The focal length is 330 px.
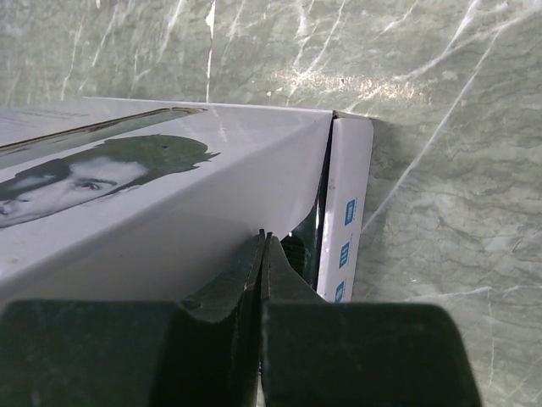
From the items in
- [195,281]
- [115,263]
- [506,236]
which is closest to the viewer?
[115,263]

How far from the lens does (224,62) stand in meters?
0.290

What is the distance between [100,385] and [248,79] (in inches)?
10.92

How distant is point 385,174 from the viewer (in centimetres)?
23.1

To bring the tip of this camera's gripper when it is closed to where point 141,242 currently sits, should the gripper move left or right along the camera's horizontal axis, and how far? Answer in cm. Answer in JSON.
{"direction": "left", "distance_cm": 3.7}

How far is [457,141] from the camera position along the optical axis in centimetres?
20.4

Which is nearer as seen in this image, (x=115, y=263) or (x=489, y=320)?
(x=115, y=263)

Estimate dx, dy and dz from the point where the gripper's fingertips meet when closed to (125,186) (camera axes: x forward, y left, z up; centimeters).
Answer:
(-2.6, 5.1, 2.4)

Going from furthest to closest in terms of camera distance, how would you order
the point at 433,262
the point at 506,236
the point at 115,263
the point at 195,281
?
the point at 433,262 > the point at 506,236 > the point at 195,281 > the point at 115,263

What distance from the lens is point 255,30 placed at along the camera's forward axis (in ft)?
0.877

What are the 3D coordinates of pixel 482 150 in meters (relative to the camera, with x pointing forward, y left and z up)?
(0.197, -0.123, 0.031)

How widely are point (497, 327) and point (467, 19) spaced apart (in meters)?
0.189

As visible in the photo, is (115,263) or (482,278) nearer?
(115,263)

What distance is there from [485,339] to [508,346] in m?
0.012

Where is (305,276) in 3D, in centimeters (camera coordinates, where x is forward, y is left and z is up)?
(20.8, -1.8, -4.7)

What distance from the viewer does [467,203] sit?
8.16 inches

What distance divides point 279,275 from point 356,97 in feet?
0.573

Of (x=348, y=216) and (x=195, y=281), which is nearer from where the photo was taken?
(x=195, y=281)

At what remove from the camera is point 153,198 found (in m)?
0.111

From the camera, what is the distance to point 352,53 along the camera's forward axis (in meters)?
0.229

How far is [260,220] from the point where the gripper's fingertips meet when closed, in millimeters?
12

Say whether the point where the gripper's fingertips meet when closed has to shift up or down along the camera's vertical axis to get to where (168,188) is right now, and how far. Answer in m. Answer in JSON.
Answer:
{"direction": "up", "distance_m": 0.023}

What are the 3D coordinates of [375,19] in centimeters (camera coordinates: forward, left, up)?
(21.7, -6.5, 11.9)

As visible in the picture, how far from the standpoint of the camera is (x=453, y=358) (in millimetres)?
30

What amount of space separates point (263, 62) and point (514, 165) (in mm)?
191

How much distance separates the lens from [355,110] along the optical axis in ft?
0.773

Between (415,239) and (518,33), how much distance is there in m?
0.132
